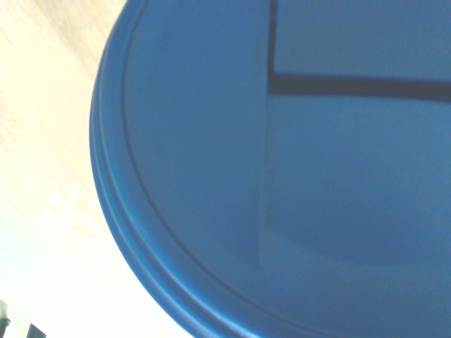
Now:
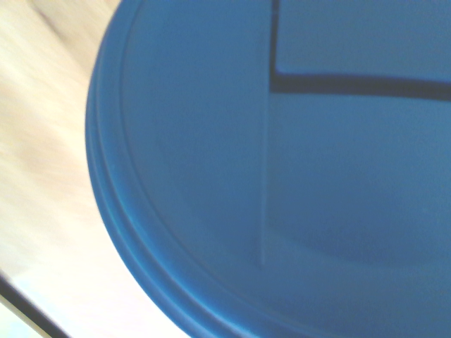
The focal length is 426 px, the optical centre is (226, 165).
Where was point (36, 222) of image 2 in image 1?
out of view
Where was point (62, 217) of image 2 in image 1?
out of view
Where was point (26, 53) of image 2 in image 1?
out of view
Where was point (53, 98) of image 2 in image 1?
out of view
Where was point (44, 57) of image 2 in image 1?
out of view
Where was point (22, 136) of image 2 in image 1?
out of view
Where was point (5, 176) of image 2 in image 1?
out of view
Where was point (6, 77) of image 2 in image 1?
out of view
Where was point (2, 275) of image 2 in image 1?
out of view
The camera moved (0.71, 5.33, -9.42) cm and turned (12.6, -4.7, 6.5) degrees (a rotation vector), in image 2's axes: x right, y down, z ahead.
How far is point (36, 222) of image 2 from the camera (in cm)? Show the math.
Same point in image 1: out of view, so can't triangulate
Estimated depth ≈ 42.8 cm
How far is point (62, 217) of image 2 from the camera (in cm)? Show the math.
Same point in image 1: out of view, so can't triangulate
Estimated depth ≈ 43.0 cm
